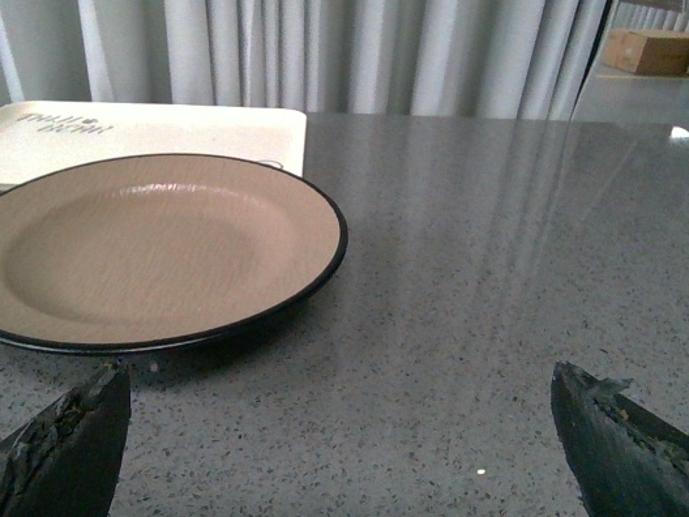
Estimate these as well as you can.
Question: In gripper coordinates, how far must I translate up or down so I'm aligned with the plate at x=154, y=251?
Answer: down: 9.4 centimetres

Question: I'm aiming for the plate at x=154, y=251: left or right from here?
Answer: left

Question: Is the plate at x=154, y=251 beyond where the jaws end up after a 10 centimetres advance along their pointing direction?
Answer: yes

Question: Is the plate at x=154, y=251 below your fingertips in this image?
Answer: no

